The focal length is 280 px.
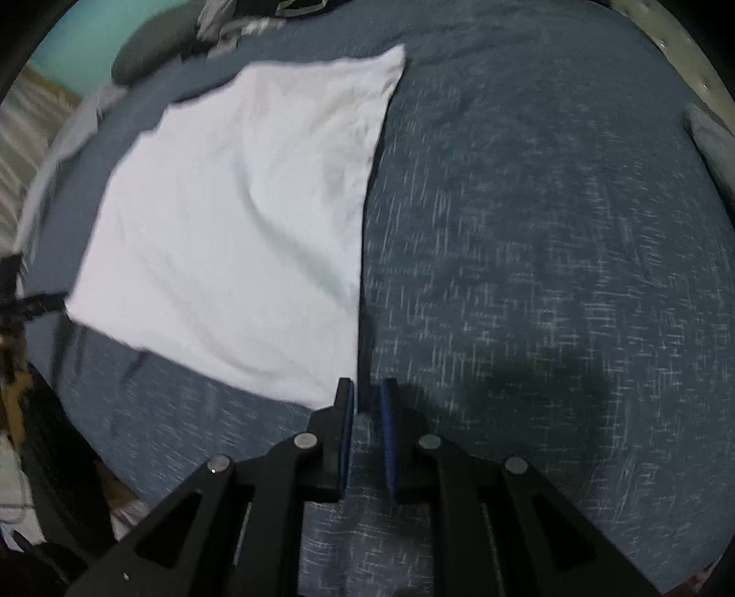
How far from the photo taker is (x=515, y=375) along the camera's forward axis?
0.422 feet

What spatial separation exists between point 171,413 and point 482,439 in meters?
0.22

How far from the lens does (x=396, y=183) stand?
0.18m

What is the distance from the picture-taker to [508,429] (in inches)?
4.80

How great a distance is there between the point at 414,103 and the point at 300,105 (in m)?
0.11

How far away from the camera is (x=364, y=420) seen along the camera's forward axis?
142mm

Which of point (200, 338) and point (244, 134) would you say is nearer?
point (200, 338)

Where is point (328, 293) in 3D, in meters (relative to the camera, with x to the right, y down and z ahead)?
(-0.021, -0.011, 0.163)

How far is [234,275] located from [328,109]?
0.563ft

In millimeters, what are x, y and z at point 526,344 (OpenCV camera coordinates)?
(85, 17, 131)

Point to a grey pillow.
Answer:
(152, 51)

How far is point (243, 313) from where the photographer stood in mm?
173

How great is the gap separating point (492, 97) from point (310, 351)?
0.26 metres

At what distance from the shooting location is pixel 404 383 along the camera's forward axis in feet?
0.47

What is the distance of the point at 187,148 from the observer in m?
0.24

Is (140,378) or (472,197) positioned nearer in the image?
(472,197)

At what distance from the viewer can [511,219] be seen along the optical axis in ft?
0.49

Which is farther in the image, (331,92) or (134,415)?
(331,92)
